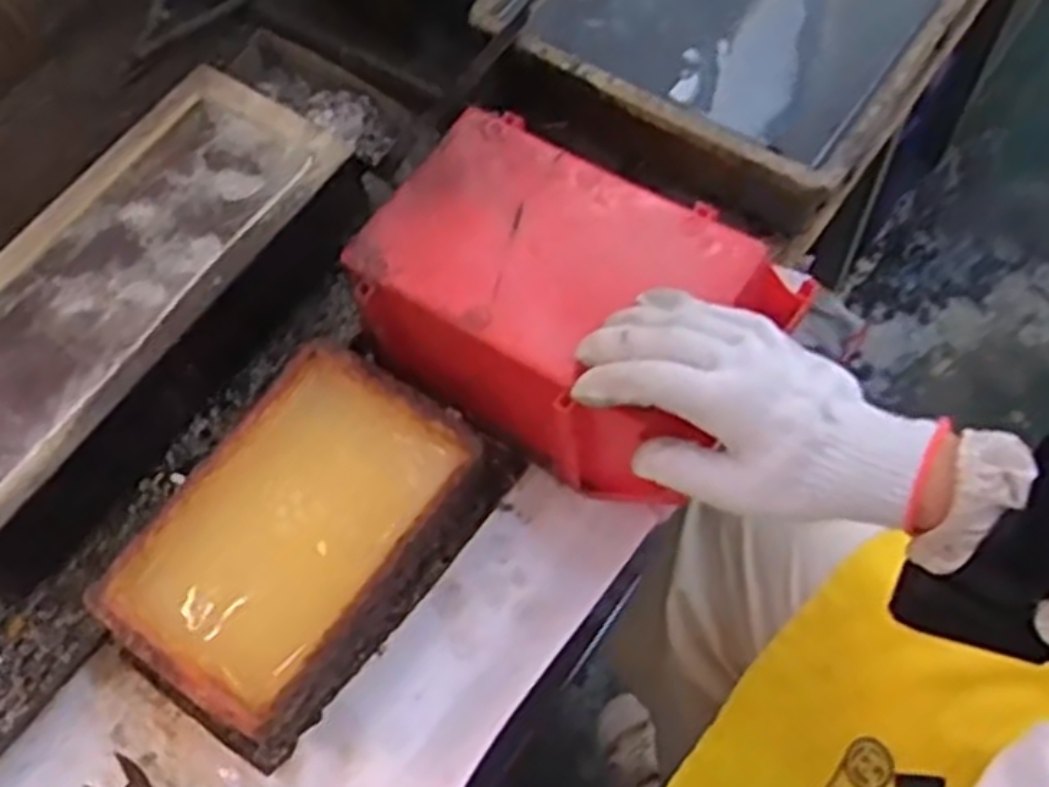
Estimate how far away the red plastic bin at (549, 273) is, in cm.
60.8
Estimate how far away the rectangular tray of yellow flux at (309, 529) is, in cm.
58.7
